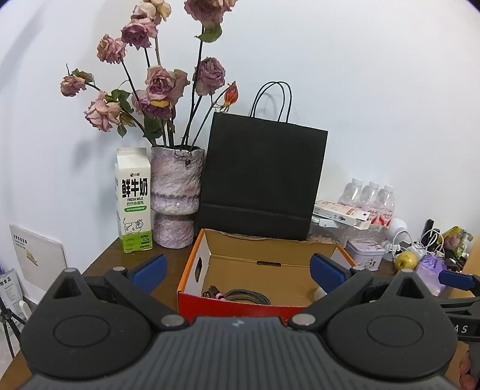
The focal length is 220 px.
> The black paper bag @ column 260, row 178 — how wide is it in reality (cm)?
Just about 25 centimeters.
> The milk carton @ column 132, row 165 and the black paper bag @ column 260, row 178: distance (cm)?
Around 28 centimeters.
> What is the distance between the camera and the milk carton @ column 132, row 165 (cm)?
Around 43 centimeters.
